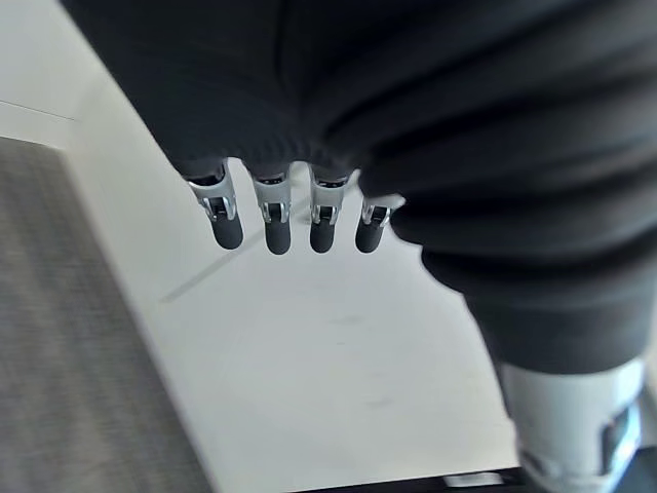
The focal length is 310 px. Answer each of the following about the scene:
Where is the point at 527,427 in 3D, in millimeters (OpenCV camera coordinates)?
(44, 40, 71)

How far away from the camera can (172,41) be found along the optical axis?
0.061 meters

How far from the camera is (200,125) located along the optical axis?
0.080 meters

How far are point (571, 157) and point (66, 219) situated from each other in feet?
2.898

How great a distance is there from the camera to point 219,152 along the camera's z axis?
3.49 inches

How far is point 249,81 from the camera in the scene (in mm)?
66

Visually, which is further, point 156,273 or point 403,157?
point 156,273

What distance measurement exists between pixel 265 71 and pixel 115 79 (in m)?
0.041

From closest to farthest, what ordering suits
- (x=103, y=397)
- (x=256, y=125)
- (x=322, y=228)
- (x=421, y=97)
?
(x=421, y=97)
(x=256, y=125)
(x=322, y=228)
(x=103, y=397)

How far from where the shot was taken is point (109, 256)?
2.314 feet

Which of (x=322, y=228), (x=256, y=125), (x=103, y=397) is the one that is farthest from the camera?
(x=103, y=397)

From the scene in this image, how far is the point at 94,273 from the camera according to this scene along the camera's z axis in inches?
26.20

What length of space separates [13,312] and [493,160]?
0.752 m

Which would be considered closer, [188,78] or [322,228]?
[188,78]

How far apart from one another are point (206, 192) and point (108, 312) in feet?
2.250

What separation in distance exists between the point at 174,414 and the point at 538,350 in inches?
30.40

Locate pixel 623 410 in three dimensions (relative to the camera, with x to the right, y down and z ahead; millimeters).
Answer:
(69, 38, 73)

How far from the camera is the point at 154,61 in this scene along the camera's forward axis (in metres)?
0.066

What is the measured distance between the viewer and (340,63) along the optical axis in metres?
0.054

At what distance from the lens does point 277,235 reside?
182mm

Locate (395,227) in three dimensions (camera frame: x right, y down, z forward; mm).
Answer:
(15, -7, 81)

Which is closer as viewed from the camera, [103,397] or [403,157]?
[403,157]
